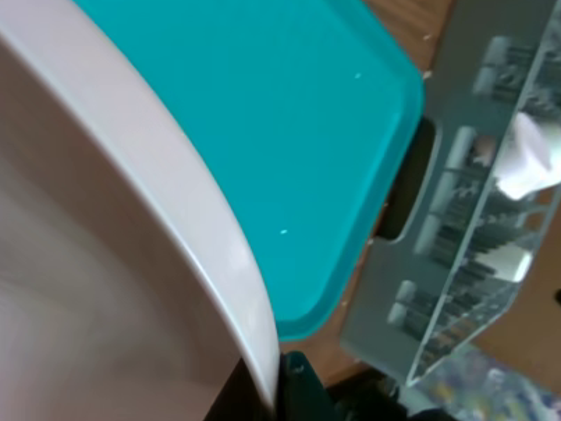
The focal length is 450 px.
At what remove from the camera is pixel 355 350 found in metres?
0.59

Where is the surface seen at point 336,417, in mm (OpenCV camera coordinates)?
(8, 30, 66)

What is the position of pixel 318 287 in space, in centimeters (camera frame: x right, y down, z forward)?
(4.1, 8.5, 49.8)

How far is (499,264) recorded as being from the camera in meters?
0.75

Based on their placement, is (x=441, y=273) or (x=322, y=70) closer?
(x=322, y=70)

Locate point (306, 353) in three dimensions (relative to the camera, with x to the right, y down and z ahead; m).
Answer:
(0.032, 0.173, 0.548)

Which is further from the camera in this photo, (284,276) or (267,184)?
(284,276)

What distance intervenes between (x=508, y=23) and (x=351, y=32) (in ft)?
0.64

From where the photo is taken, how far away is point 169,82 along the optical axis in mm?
266

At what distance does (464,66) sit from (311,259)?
0.27m

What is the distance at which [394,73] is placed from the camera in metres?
0.45

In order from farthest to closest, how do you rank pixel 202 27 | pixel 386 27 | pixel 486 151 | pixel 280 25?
pixel 486 151
pixel 386 27
pixel 280 25
pixel 202 27

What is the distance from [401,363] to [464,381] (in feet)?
2.22

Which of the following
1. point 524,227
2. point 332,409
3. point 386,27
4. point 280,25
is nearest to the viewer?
point 332,409

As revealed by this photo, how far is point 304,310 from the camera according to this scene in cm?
49.4

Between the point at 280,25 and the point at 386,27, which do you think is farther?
the point at 386,27

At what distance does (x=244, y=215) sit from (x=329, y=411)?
297mm

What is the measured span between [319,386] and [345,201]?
1.331 ft

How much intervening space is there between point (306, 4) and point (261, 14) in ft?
0.15

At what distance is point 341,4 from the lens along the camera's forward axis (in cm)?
34.7

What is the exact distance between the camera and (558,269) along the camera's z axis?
39.66 inches

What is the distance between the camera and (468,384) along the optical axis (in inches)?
43.45

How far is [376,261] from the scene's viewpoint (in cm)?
56.3
